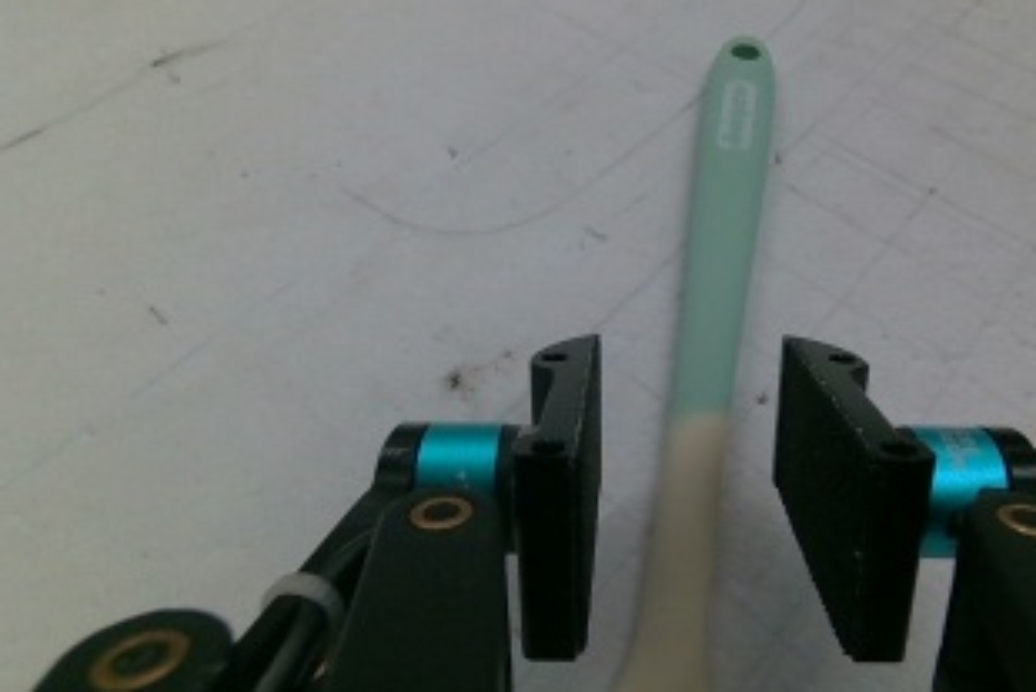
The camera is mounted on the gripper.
> Grasp planning: width of the green handle in cm?
about 1.3 cm
